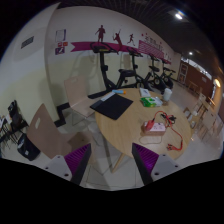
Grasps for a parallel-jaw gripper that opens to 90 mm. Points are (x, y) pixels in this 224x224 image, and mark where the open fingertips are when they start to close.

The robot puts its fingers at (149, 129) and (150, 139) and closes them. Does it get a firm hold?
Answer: No

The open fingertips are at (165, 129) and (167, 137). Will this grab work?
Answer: No

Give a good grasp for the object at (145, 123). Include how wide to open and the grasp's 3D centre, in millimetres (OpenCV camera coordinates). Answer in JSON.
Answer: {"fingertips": [[145, 119], [157, 121]], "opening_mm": 84, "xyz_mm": [235, 54, 479]}

